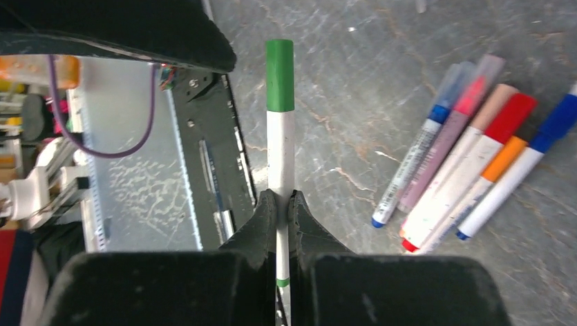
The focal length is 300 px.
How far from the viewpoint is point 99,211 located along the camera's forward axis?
0.634 m

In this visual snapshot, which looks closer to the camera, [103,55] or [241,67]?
[103,55]

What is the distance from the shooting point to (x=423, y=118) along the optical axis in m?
0.222

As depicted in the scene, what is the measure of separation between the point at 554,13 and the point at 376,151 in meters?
0.135

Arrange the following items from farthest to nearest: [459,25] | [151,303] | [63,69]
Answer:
1. [63,69]
2. [459,25]
3. [151,303]

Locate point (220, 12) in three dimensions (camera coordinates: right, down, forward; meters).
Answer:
(-0.086, -0.189, 0.372)

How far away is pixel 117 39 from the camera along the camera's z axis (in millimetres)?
101

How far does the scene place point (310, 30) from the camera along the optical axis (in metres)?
0.285

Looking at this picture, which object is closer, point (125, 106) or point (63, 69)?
point (125, 106)

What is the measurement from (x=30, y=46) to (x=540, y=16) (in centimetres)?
25.4

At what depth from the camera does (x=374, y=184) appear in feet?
0.810

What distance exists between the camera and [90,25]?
3.75 inches

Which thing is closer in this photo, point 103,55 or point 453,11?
point 103,55

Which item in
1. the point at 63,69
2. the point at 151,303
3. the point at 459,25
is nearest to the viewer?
the point at 151,303

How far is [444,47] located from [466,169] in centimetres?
8.9

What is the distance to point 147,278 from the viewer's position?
0.033 m

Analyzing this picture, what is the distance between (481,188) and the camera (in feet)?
0.627

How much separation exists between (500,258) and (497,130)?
84mm

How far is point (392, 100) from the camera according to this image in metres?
0.236

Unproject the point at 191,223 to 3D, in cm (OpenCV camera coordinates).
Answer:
(-13.4, 8.4, 41.3)

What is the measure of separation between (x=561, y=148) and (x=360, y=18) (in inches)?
6.70

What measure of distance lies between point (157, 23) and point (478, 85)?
0.191 meters

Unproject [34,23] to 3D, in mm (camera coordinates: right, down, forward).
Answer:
(-72, -40, 85)
